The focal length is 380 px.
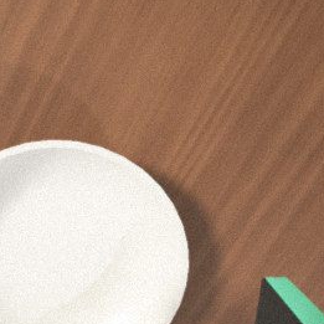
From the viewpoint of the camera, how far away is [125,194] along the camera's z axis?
17.7cm

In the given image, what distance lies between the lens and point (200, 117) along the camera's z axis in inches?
7.42

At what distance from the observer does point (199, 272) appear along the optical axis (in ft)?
0.668

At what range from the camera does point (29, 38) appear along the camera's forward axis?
6.54 inches

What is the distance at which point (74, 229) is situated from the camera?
18.2cm

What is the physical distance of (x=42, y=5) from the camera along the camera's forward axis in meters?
0.165
